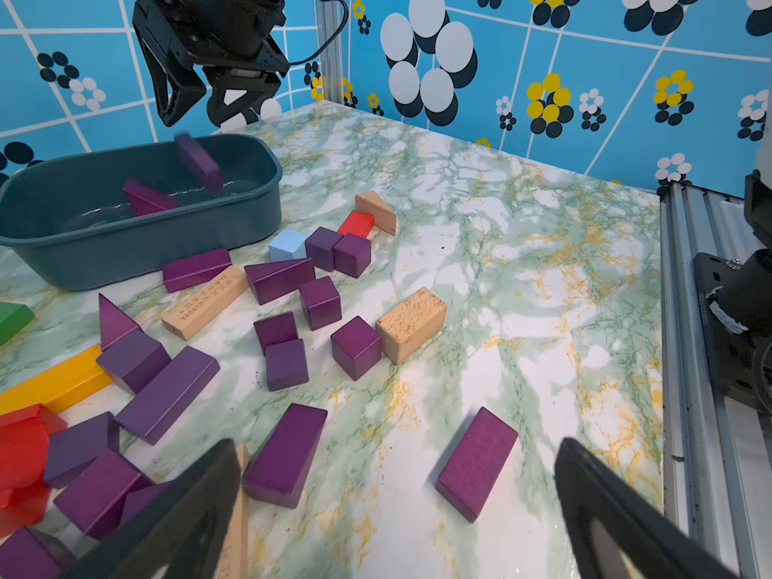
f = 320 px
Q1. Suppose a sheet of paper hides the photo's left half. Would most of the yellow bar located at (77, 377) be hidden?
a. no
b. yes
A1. b

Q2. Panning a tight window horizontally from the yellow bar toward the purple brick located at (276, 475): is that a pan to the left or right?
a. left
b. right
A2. b

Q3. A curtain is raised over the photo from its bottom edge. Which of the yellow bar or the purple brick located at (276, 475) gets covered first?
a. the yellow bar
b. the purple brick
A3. b

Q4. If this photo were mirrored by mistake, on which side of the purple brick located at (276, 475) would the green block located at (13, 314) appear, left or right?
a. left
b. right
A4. b

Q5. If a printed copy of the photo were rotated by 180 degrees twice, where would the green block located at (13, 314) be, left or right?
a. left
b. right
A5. a

